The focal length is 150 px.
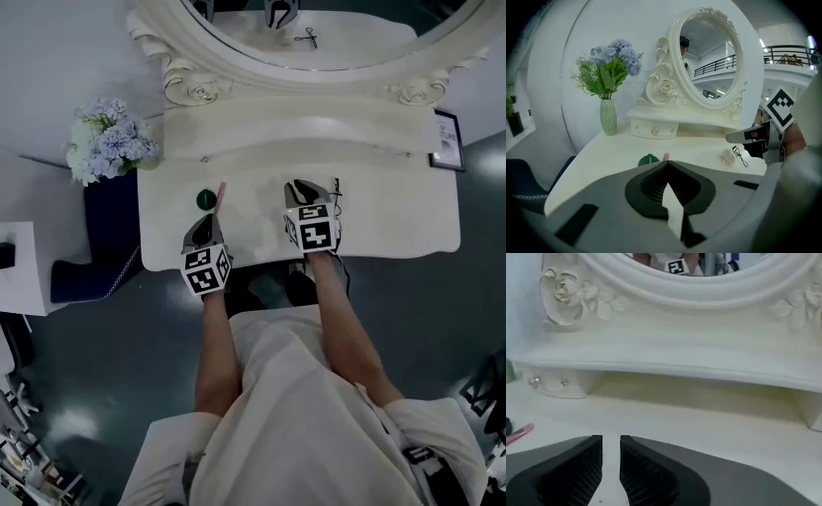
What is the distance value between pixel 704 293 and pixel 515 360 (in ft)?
1.14

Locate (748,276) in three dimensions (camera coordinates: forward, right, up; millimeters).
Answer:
(204, 136, 145)

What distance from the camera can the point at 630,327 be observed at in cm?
27.7

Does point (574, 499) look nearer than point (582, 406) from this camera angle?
Yes

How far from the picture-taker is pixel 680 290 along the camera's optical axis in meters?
0.22

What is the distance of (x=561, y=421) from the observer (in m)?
0.21

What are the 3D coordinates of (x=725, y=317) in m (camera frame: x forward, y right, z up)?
(0.249, 0.104, 0.097)

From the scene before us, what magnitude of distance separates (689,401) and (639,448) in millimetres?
189

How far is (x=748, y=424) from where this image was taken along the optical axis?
235mm

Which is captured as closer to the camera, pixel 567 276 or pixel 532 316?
pixel 567 276

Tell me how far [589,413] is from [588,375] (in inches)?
2.76

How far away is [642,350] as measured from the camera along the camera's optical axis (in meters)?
0.22

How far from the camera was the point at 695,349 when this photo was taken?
227 millimetres

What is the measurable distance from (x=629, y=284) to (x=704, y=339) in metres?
0.15

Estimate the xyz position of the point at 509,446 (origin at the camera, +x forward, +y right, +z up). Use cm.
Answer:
(14.9, -21.4, -11.1)

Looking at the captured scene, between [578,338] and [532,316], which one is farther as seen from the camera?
[532,316]

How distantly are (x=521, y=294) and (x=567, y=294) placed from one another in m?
0.24

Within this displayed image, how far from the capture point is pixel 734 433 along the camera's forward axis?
0.727 ft

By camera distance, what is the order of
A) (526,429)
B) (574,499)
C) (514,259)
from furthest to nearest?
1. (514,259)
2. (526,429)
3. (574,499)

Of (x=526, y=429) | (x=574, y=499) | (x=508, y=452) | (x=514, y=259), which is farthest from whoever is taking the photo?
(x=514, y=259)

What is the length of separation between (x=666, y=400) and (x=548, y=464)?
0.22m

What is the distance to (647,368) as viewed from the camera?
18.8 cm

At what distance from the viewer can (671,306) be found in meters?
0.24
